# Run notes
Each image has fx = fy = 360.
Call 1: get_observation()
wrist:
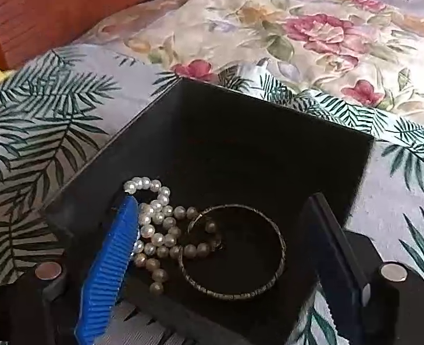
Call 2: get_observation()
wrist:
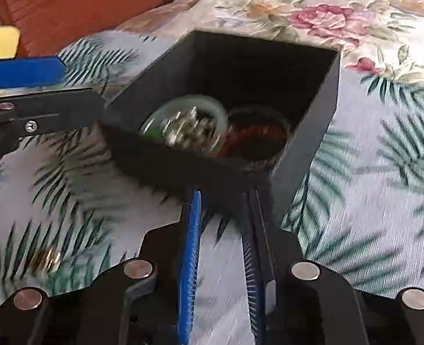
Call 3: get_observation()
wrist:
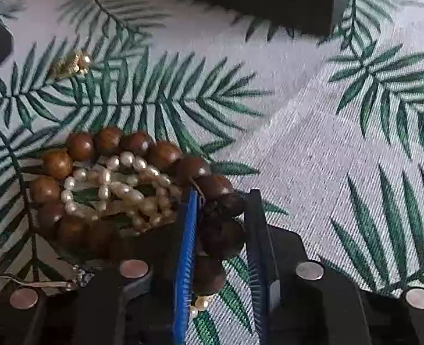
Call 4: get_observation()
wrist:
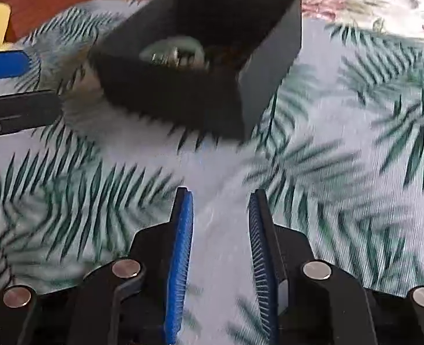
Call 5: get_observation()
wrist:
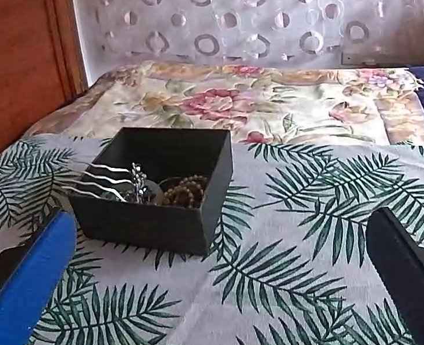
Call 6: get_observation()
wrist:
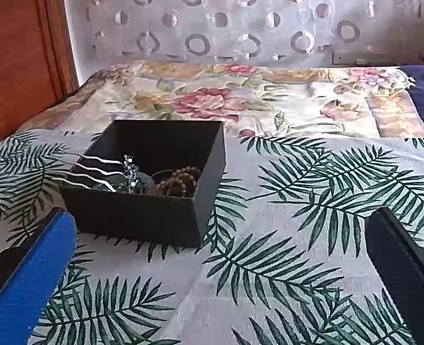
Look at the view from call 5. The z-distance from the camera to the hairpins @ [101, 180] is 36.0 centimeters.
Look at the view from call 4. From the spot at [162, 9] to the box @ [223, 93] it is 14.5 centimeters.
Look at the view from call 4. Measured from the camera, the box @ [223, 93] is 21.4 centimeters away.
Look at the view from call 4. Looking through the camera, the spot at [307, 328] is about 7.2 centimeters away.
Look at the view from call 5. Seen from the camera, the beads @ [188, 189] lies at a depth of 34.4 centimeters.
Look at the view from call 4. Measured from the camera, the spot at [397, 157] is 21.2 centimeters away.
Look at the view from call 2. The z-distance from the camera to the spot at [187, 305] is 7.8 centimeters.
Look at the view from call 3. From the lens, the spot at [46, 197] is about 13.7 centimeters away.
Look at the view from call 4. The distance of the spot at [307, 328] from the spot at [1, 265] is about 20.4 centimeters.
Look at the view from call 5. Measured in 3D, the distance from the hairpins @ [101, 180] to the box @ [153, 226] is 9.3 centimeters.
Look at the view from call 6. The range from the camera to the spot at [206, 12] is 202.0 centimeters.
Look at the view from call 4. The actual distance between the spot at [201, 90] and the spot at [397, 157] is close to 13.5 centimeters.
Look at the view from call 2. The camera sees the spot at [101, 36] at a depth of 45.2 centimeters.
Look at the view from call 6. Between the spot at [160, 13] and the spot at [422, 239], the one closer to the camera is the spot at [422, 239].
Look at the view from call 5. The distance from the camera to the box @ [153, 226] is 30.3 centimeters.
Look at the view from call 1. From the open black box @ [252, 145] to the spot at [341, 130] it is 5.8 centimeters.
